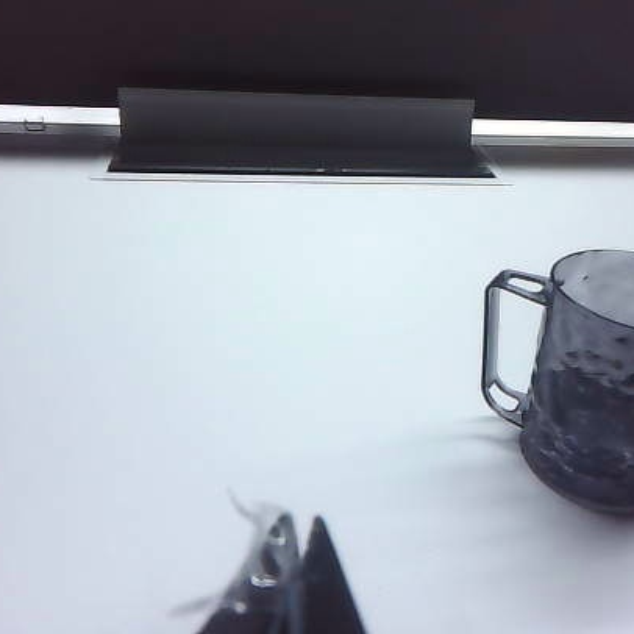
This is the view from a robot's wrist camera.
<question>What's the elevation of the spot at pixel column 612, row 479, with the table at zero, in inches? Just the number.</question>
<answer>0.8</answer>
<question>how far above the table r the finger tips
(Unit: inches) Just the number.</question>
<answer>6.5</answer>
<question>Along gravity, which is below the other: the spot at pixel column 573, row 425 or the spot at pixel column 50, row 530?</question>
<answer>spot at pixel column 50, row 530</answer>
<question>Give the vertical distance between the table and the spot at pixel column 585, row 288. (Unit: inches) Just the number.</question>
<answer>3.2</answer>
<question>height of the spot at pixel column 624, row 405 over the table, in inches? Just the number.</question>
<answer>2.3</answer>
